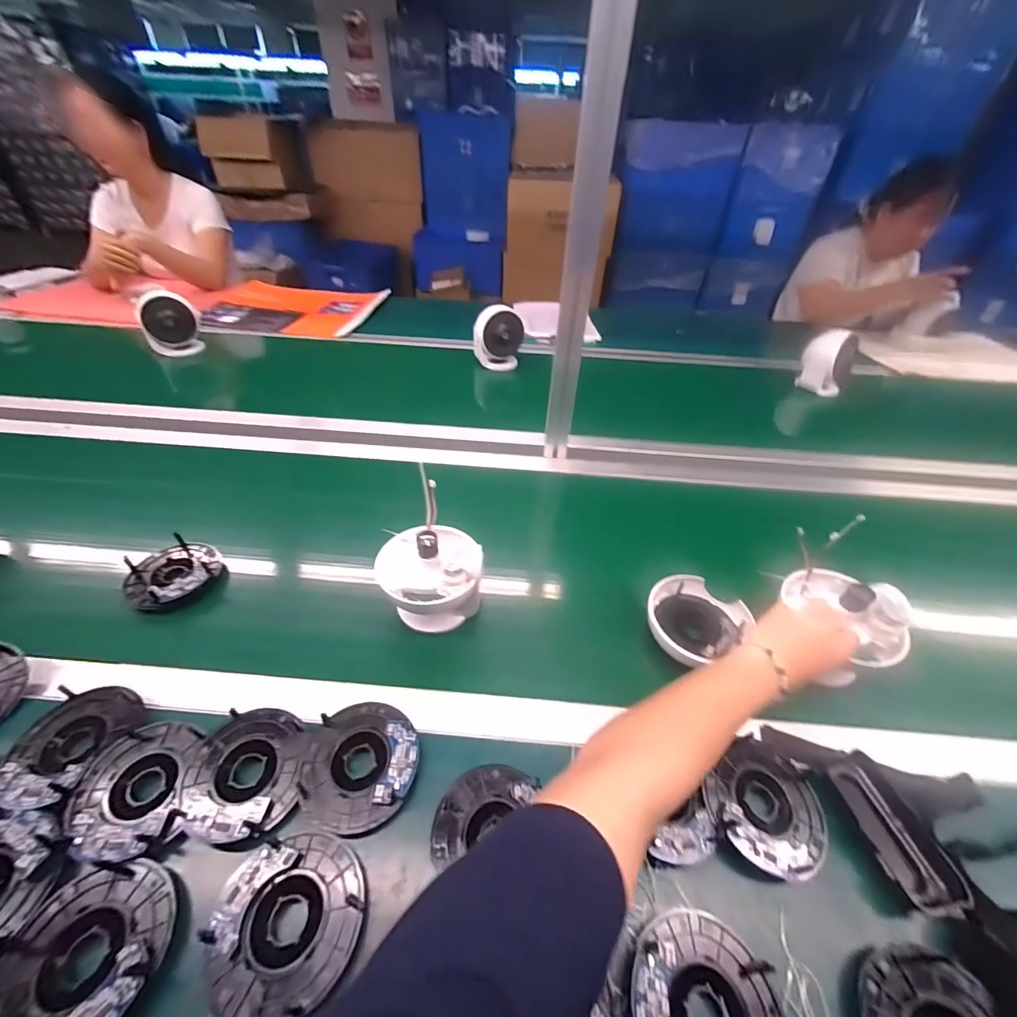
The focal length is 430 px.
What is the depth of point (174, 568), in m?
0.525
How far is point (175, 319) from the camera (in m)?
0.999
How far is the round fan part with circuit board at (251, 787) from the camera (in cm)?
37.8
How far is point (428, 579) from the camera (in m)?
0.457
